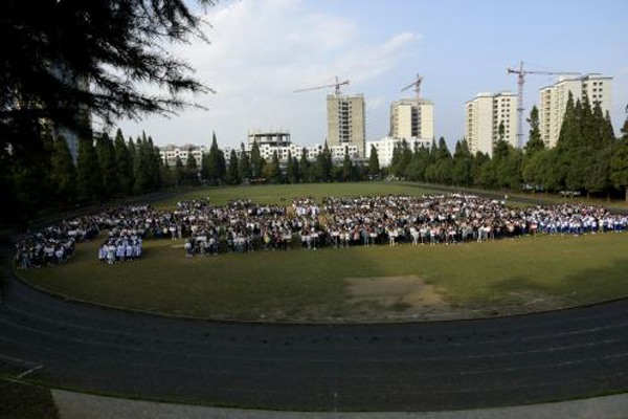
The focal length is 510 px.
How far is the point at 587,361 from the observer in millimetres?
11570

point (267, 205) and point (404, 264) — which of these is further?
point (267, 205)

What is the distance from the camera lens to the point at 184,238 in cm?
3566

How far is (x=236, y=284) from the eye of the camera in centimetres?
2069

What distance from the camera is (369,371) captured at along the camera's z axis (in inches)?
450

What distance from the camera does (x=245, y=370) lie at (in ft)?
38.0

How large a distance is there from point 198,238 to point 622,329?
853 inches

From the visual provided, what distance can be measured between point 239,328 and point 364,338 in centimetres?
372

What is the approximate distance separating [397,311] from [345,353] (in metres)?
4.14

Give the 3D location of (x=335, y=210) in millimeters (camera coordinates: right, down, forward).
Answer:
(1917, 47, 45469)

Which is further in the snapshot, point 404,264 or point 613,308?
point 404,264

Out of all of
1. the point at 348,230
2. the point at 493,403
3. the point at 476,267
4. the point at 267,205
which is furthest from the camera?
the point at 267,205

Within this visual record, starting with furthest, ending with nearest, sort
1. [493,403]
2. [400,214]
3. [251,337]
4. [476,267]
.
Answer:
[400,214] → [476,267] → [251,337] → [493,403]

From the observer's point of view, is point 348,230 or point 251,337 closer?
point 251,337

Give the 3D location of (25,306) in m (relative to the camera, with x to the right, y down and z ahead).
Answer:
(-9.85, 3.31, 17.39)

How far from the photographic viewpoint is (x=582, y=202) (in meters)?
54.4

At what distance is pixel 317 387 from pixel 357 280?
10.6m

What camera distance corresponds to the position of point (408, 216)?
3806 cm

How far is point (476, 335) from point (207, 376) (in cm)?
715

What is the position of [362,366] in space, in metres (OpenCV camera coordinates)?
(1.12, 3.60, 11.73)

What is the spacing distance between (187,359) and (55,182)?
42.7m

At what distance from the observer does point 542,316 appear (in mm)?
15234

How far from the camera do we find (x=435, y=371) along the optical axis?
11.3 meters
